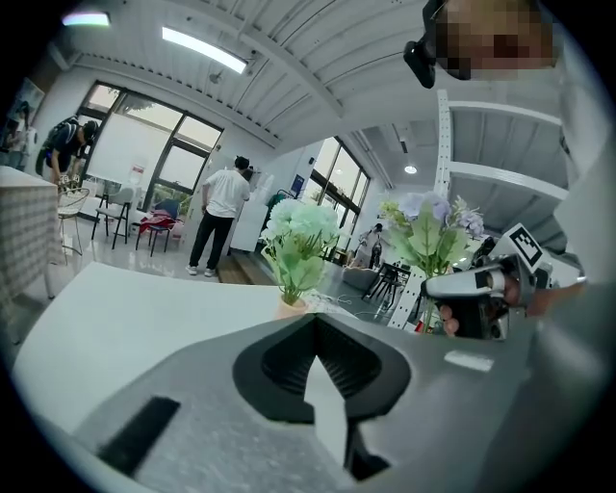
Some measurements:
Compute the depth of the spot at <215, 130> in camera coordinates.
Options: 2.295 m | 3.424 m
2.295 m
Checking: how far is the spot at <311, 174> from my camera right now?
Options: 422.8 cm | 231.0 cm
422.8 cm
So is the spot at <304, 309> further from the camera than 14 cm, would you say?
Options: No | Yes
Yes
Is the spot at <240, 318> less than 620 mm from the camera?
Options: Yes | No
Yes
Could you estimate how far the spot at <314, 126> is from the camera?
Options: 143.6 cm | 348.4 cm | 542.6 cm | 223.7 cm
223.7 cm
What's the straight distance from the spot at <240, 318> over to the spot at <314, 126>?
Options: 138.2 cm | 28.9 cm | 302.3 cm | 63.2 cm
302.3 cm
